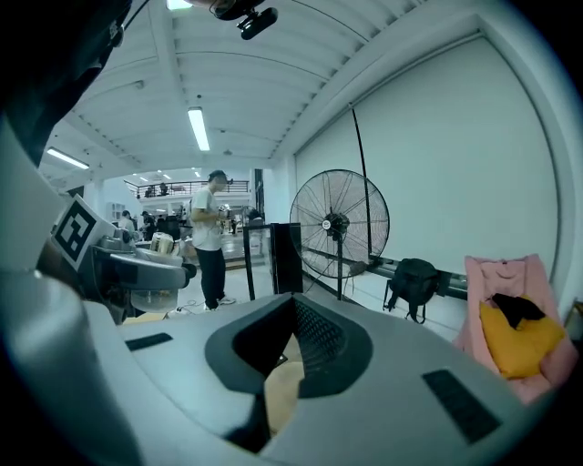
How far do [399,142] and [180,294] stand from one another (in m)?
3.58

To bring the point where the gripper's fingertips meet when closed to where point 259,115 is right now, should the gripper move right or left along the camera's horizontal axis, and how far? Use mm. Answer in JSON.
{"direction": "left", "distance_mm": 609}

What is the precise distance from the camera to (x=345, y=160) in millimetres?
1707

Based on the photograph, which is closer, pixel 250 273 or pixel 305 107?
pixel 250 273

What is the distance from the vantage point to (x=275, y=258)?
1660mm

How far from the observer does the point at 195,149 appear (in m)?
2.55

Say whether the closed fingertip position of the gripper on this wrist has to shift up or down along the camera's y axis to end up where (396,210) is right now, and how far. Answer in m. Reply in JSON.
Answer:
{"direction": "up", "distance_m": 0.220}

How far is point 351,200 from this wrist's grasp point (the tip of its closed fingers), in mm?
920

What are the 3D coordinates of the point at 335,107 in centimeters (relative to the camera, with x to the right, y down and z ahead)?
(56.9, -165.6, 150.7)

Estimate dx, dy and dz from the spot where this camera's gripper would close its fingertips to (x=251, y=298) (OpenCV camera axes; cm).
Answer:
(-46.7, 74.5, 129.2)

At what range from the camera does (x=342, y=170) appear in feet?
2.94

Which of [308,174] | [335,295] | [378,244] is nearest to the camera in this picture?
[378,244]

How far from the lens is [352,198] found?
0.90 m

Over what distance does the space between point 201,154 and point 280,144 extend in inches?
78.96

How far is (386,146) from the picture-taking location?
1.16 m

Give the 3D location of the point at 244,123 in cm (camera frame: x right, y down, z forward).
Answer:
(-93.1, -194.9, 213.2)

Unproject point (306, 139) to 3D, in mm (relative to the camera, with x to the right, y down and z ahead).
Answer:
(232, -1692, 2387)

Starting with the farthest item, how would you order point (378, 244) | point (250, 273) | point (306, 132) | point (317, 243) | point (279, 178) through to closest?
point (279, 178)
point (306, 132)
point (250, 273)
point (317, 243)
point (378, 244)

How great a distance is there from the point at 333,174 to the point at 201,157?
364.3 cm

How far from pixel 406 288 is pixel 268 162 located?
13.248ft

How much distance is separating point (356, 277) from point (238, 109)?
3037 mm

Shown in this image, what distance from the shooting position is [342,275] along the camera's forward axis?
0.94 meters

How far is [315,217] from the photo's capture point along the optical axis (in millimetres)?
1042

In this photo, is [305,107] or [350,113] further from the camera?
[305,107]

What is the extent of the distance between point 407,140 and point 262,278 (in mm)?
2123

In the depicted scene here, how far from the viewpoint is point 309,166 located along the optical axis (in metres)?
2.51

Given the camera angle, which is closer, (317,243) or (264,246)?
(317,243)
